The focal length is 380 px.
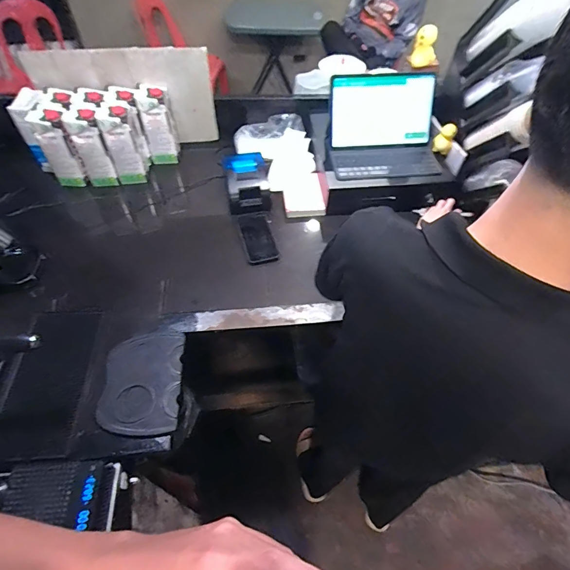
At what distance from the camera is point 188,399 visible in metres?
0.907

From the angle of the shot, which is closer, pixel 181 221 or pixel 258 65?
pixel 181 221

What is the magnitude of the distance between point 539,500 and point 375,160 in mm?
1438

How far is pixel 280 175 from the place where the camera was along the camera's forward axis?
1076 mm

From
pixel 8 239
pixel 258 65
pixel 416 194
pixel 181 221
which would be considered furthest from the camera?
pixel 258 65

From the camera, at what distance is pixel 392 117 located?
1010mm

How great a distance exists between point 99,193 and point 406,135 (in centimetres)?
83.5

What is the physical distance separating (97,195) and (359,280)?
830mm

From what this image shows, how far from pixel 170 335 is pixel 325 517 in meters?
1.030

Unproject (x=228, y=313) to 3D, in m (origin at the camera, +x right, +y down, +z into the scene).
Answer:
(-0.126, 0.063, 0.844)

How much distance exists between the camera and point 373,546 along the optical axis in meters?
1.331

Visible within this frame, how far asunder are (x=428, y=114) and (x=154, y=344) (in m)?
0.904

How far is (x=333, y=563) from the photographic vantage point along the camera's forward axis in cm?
133.4

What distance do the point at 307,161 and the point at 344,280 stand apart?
2.221 ft

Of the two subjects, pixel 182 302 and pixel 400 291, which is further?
pixel 182 302

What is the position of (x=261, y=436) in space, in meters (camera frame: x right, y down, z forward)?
(-0.094, 0.605, 1.521)

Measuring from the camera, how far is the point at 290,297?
34.65 inches

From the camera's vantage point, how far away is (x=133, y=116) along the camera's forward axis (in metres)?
0.970

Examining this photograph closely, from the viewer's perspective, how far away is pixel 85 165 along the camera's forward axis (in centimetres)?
99.2

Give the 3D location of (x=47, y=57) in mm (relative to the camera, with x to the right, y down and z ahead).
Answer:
(-538, -516, 863)

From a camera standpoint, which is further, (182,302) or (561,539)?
(561,539)

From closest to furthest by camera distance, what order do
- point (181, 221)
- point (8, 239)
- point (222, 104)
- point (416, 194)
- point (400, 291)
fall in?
1. point (400, 291)
2. point (8, 239)
3. point (416, 194)
4. point (222, 104)
5. point (181, 221)

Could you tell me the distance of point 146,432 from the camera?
0.678 meters
